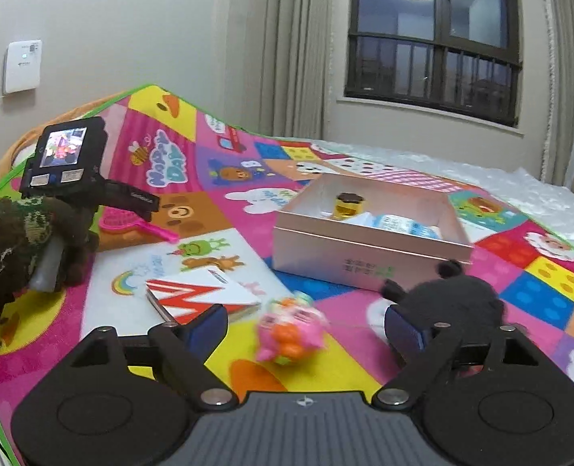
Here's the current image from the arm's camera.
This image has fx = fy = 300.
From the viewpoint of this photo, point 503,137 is 171.9 cm away.
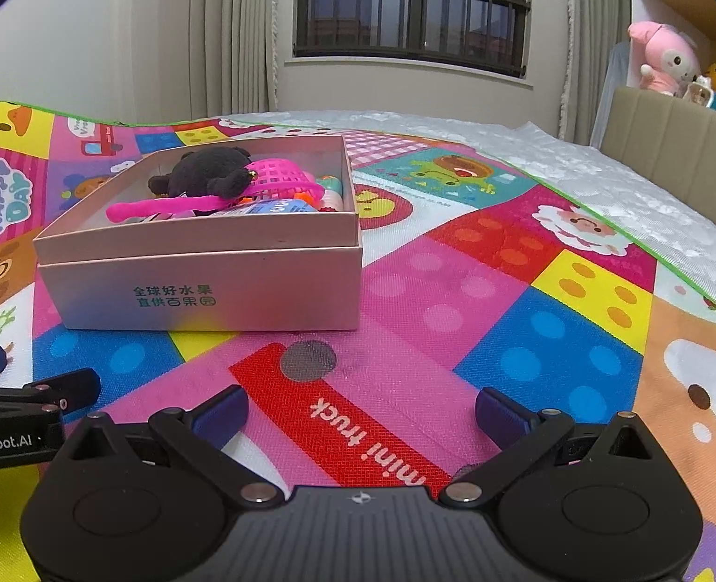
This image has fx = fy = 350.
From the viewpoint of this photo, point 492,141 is 75.1 cm away.
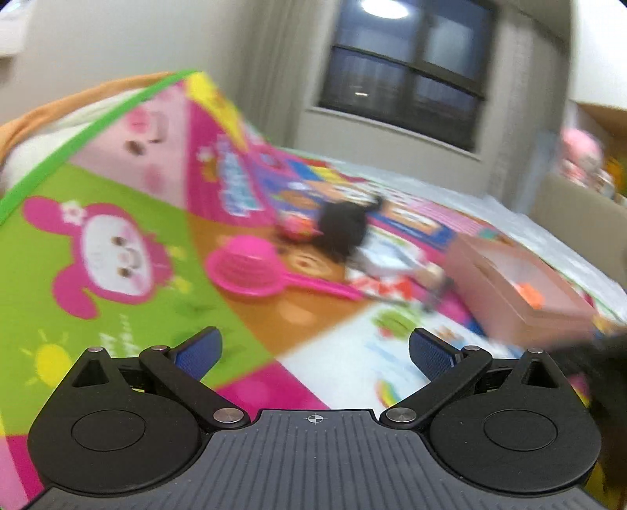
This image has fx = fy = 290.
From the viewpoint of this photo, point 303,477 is 4.3 cm away.
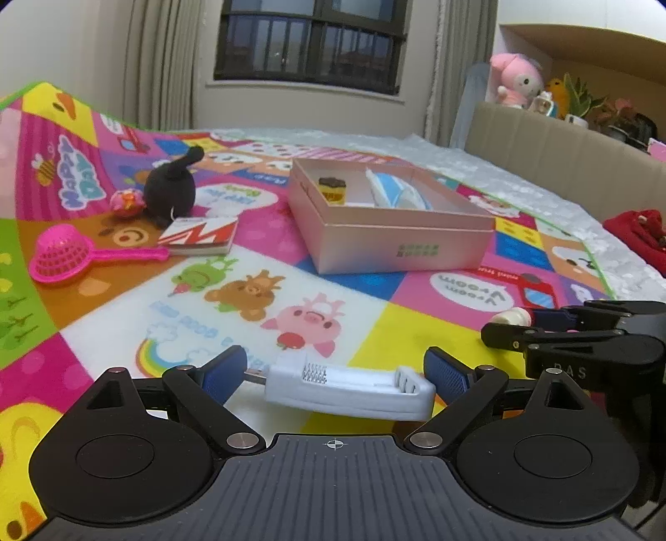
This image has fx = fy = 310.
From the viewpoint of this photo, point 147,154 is 55.0 cm away.
